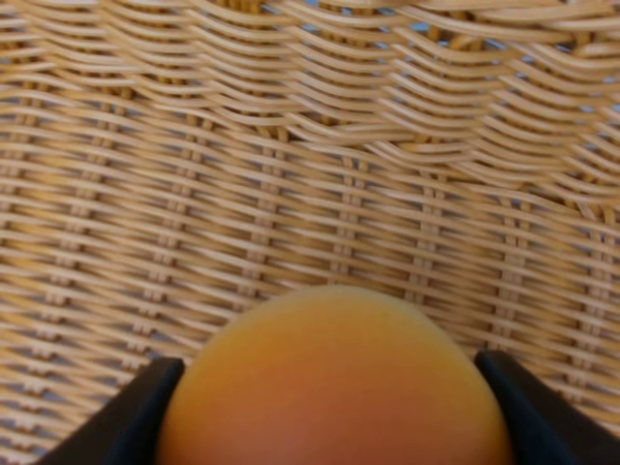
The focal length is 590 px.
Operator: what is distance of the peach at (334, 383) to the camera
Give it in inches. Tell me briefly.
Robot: The peach at (334, 383) has a depth from the camera of 4.0 inches.
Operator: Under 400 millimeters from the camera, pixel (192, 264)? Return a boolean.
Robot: true
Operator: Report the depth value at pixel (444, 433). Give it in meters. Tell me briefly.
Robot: Pixel (444, 433) appears at a camera distance of 0.099 meters.
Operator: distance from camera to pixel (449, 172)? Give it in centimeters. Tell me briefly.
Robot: From where the picture was taken, pixel (449, 172) is about 20.0 centimeters away.
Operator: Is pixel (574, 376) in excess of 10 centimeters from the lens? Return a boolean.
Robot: true
